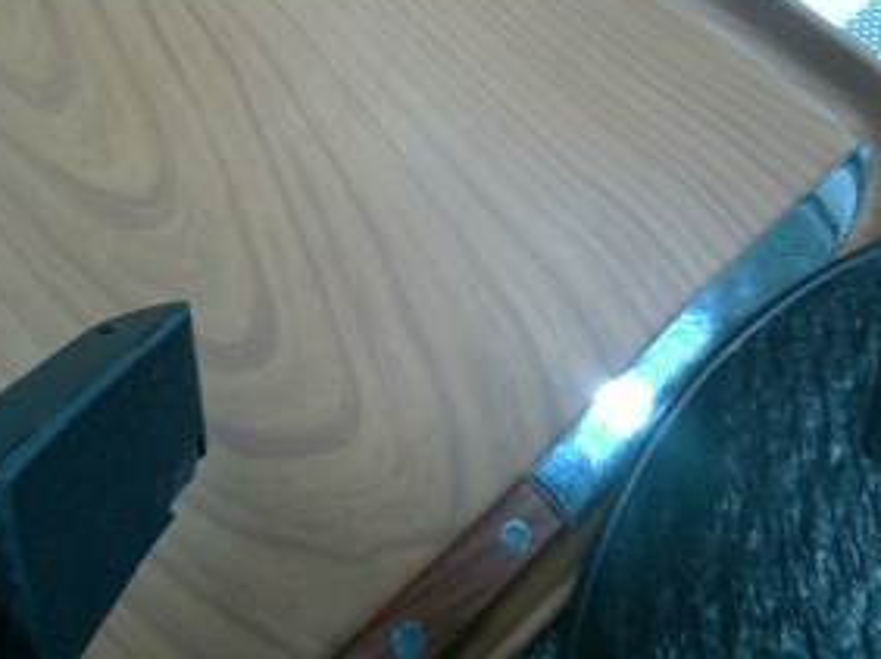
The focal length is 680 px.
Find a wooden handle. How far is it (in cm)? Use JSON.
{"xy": [426, 619], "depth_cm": 12.8}
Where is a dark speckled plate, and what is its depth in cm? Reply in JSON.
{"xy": [763, 554], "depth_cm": 11.8}
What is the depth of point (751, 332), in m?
0.13
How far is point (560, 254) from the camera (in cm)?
15.3
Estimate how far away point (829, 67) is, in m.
0.16
